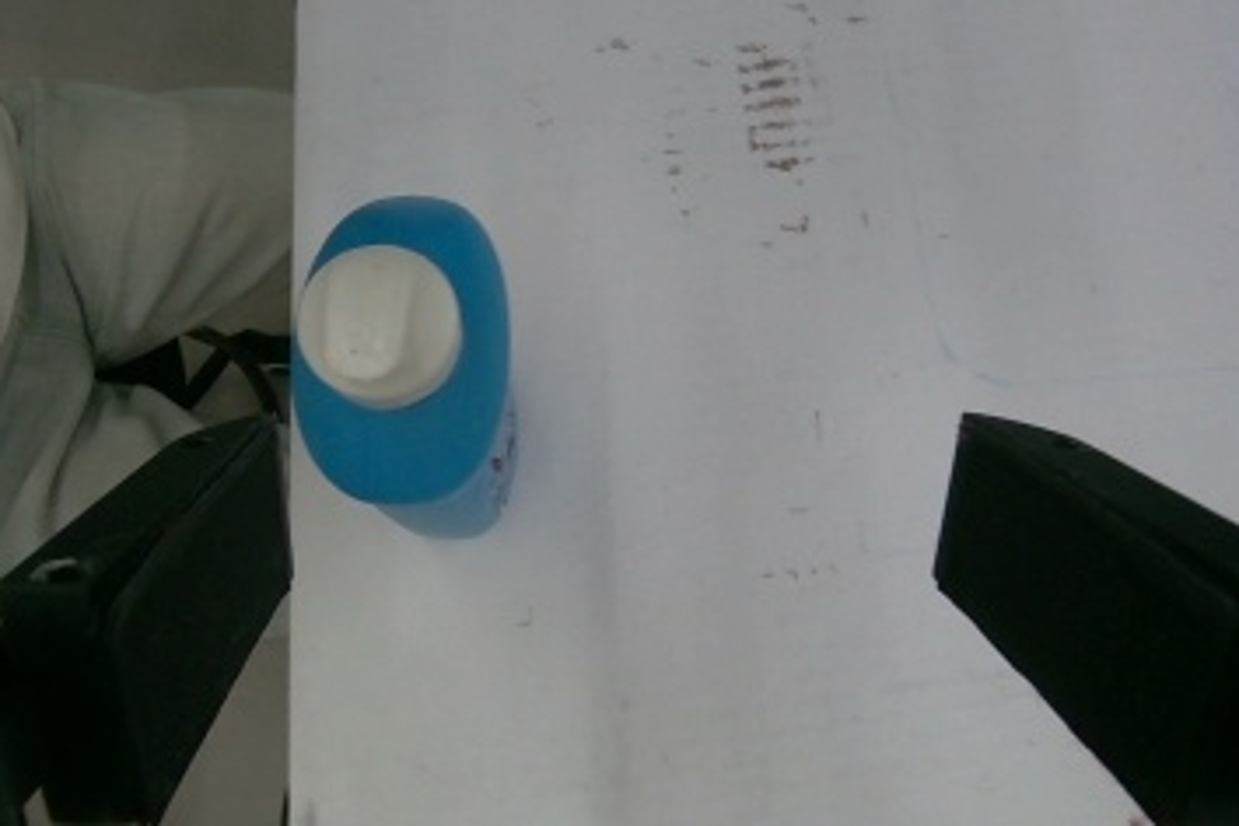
Would the white cap at pixel 379,309 turn out narrow enough for fingers spreading to 52mm? Answer: Yep.
Which 3D move takes the white cap at pixel 379,309 to the blue bottle at pixel 400,369, stated as camera left/right, up/down and forward/back distances? I need it in millimeters. Answer: 4mm to the right, then 11mm down, then 1mm forward.
